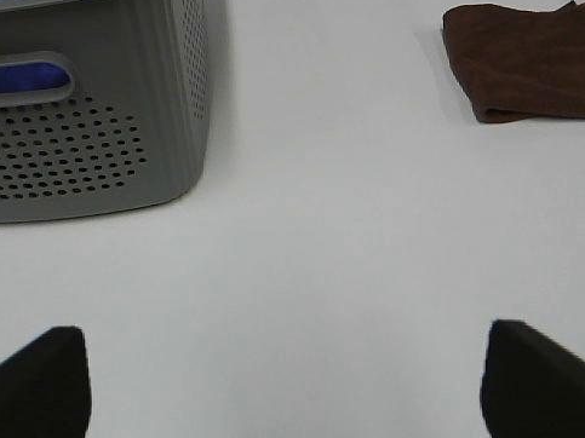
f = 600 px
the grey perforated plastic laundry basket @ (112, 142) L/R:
left
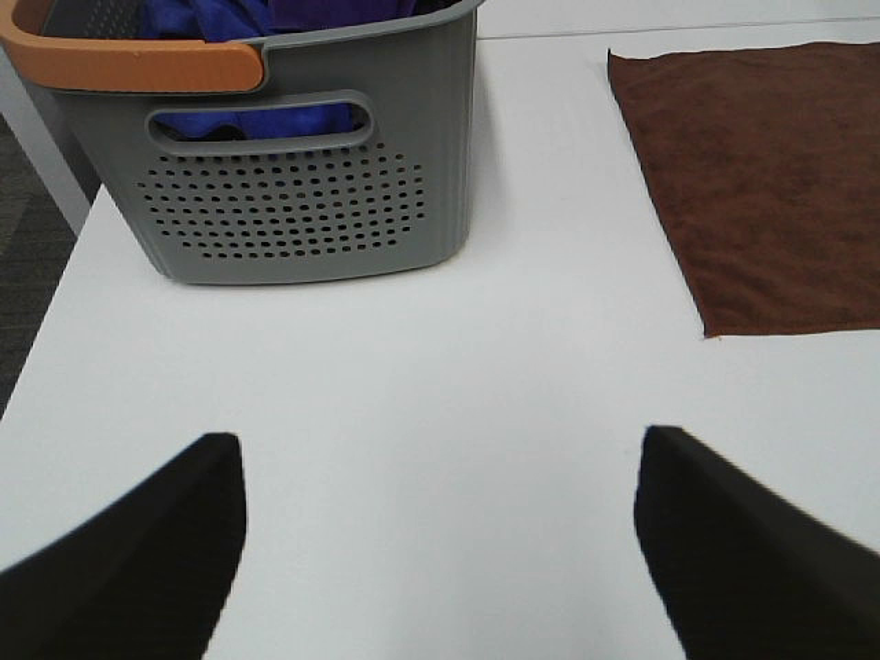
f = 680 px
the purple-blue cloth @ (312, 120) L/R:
left
